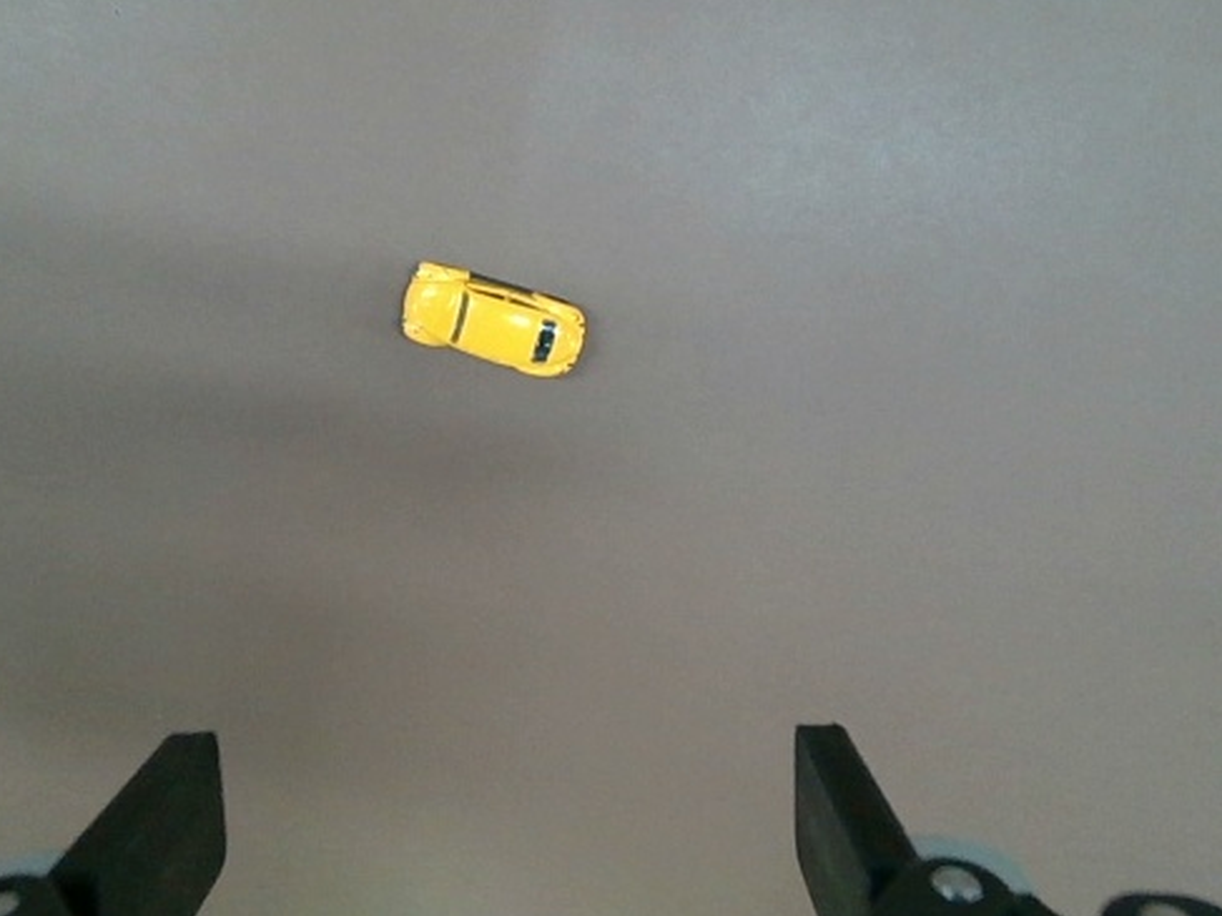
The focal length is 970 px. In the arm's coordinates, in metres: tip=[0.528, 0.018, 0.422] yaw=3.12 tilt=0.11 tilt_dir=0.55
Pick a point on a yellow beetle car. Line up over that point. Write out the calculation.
Yellow beetle car: pixel (515, 327)
Spot straight below the gripper: (618, 361)
Gap right in the image: about -0.056 m
Gap up in the image: about 0.026 m
Image right, in the arm's axes = (cos(yaw), sin(yaw)) = (cos(3.12), sin(3.12)) = (-1.000, 0.022)
Image up, in the arm's axes = (-sin(yaw), cos(yaw)) = (-0.022, -1.000)
Move = gap right * image right + gap up * image up = -0.056 * (-1.000, 0.022) + 0.026 * (-0.022, -1.000) = (0.055, -0.027) m
Goal = tip + move = (0.528, 0.018) + (0.055, -0.027) = (0.583, -0.009) m
Length of the move = sqrt(0.055^2 + (-0.027)^2) = 0.061 m
Already lined up (within 0.02 m)? 0.061 >= 0.02, so no
